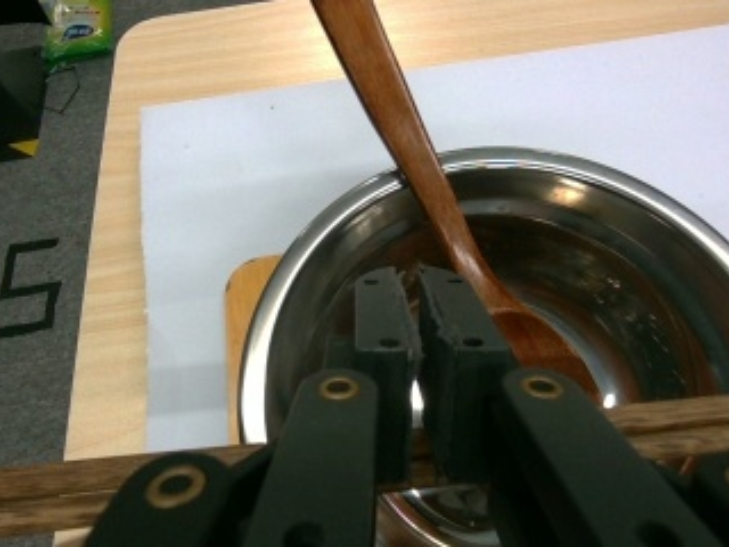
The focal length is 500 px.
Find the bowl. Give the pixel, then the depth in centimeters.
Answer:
(682, 245), 13.3 centimeters

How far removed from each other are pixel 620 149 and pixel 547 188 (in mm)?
85

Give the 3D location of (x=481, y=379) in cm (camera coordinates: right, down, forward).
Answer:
(1.8, 1.6, 7.7)

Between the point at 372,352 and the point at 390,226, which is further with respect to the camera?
the point at 390,226

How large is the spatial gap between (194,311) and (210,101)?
0.346ft

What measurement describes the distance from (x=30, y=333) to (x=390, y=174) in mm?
988

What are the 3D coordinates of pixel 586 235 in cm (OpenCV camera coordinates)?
(6.7, -1.1, 14.8)

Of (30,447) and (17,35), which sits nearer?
(30,447)

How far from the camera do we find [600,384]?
15.6cm

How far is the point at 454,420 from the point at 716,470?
34 mm

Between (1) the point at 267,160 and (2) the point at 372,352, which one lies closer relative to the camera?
(2) the point at 372,352

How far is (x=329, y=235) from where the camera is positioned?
13.8cm

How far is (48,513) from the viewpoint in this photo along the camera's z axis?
81 millimetres

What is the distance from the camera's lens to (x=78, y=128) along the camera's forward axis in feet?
3.680

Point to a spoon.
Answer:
[411, 147]

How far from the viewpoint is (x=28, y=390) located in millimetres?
854

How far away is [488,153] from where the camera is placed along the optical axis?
0.481 feet

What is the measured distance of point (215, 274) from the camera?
0.192m

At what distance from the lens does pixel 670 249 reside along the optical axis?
0.445 feet
